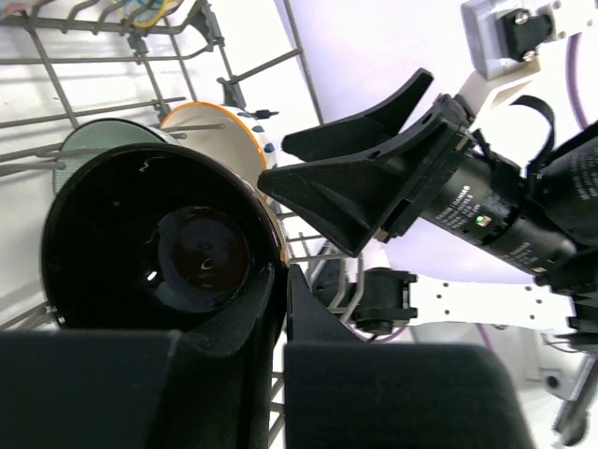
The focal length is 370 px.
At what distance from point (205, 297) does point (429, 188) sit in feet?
0.463

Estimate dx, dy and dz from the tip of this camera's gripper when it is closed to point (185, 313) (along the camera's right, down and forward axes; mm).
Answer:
(-53, 28, 44)

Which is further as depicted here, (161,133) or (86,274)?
(161,133)

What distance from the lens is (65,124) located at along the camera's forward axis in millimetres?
295

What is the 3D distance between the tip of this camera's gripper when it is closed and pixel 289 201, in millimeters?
96

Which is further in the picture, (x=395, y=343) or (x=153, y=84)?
(x=153, y=84)

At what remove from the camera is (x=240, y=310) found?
94 mm

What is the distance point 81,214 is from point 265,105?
1.373 ft

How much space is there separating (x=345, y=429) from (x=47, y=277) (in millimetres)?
174

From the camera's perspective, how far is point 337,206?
229mm

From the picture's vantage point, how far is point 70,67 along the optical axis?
0.307 metres

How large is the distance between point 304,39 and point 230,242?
588 millimetres

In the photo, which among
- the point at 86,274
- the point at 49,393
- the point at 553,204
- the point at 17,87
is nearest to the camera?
the point at 49,393

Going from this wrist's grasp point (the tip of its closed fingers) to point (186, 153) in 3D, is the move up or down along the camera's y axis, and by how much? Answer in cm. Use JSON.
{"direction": "up", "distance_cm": 4.7}

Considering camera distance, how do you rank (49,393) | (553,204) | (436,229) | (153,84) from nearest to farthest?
(49,393), (553,204), (153,84), (436,229)

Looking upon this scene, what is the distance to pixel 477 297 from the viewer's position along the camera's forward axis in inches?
18.57

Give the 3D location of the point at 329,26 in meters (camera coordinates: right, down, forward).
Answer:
(0.056, -0.349, 0.634)

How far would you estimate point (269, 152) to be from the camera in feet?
0.948

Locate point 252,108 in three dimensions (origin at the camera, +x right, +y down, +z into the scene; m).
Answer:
(-0.063, -0.166, 0.514)

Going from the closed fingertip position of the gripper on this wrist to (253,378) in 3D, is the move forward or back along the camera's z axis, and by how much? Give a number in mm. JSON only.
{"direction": "back", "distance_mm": 88}

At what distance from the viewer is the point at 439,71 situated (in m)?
0.599

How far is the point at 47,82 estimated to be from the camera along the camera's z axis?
28.9 centimetres

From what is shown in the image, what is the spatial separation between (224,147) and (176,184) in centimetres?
11.8

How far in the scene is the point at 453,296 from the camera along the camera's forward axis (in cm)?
47.7

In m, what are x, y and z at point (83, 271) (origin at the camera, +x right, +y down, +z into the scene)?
(-0.102, 0.021, 0.174)

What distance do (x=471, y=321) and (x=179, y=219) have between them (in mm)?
412
